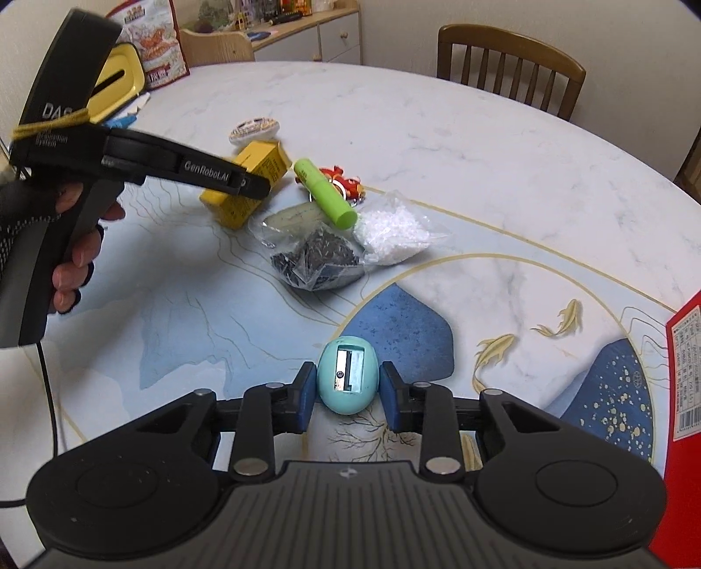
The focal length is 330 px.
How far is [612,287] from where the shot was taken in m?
0.205

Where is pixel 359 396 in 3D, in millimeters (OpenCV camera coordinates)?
(6, 49, 150)

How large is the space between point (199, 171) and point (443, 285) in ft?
0.542

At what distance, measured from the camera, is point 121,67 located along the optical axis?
0.401 m

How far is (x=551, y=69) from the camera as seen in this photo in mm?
636

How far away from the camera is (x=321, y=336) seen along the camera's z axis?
19.8 cm

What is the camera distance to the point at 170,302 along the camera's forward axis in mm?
216

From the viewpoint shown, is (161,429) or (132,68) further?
(132,68)

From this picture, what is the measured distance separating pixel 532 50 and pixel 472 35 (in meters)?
0.183

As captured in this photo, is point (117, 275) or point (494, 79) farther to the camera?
point (494, 79)

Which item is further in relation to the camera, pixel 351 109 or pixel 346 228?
pixel 351 109

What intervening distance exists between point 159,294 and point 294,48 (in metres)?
0.725

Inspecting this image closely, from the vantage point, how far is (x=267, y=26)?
65.4 cm

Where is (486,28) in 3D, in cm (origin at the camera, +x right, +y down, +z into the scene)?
(39.3, -74.6, 63.7)

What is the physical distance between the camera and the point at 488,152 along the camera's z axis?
300mm

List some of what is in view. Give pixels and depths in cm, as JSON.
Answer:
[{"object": "blue fish-patterned mat", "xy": [175, 307], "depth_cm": 21.4}, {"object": "egg-shaped sharpener", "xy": [348, 379], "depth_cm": 14.8}]

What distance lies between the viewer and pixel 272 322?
205 millimetres

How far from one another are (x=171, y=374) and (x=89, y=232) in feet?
0.341
